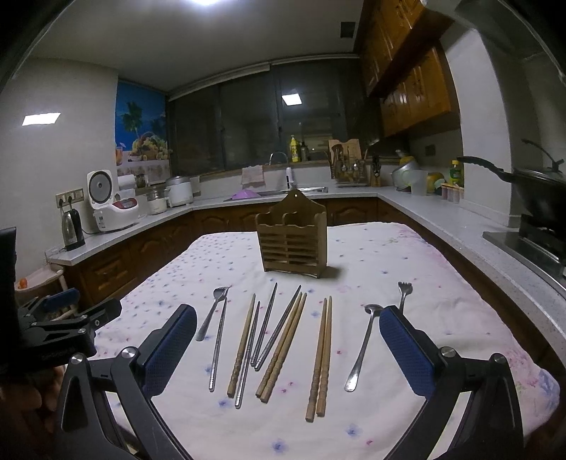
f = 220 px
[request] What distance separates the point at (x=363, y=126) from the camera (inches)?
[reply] 71.7 inches or so.
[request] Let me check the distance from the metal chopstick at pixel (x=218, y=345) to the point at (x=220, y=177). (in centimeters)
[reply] Best guess: 205.7 centimeters.
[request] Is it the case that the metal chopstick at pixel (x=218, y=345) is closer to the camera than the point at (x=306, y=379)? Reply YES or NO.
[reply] NO
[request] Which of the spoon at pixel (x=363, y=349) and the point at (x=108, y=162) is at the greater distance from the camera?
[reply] The point at (x=108, y=162).
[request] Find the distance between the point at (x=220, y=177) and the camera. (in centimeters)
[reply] 208.2 centimeters or so.
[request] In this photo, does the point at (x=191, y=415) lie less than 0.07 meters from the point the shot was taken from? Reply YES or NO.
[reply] NO
